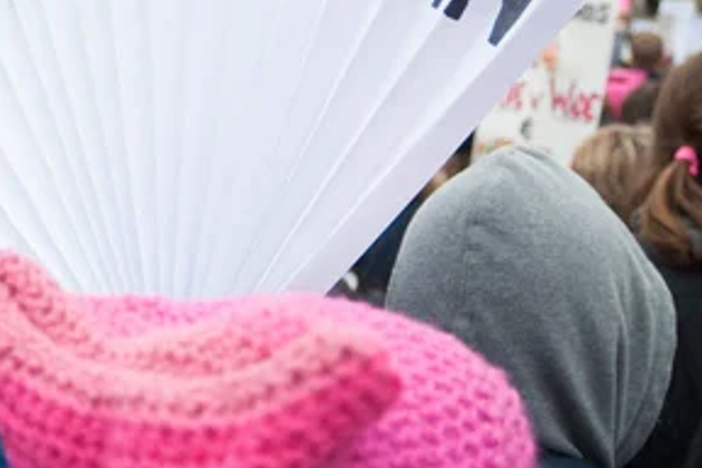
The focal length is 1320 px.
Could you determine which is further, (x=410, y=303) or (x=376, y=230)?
(x=410, y=303)

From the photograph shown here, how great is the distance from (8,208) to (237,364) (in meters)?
0.50

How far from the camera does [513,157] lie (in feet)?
5.89

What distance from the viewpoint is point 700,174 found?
122 inches

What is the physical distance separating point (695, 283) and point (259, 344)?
216 cm

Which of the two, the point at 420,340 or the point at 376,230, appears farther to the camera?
the point at 376,230

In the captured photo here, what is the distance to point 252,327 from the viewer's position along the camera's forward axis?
883mm

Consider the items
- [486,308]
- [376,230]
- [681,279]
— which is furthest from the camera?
[681,279]

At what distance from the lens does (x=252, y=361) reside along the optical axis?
875mm

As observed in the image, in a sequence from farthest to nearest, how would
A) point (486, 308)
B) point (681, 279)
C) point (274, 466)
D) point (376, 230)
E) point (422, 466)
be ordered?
point (681, 279)
point (486, 308)
point (376, 230)
point (422, 466)
point (274, 466)

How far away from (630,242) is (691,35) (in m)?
11.0

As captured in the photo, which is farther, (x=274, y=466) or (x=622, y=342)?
(x=622, y=342)

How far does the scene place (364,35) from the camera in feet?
4.17

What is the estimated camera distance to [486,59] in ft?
4.18

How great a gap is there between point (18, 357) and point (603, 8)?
19.9 feet

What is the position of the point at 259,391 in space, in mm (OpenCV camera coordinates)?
(-56, 96, 812)

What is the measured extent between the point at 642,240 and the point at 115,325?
7.28 ft

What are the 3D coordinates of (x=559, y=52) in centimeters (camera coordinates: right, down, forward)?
(97, -85, 625)

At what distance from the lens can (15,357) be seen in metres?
0.94

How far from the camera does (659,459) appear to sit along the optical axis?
280 cm

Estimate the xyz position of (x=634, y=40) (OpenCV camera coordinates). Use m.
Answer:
(1.86, -1.28, 8.86)

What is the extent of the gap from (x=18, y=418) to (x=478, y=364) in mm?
354

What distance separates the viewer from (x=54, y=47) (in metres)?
1.31
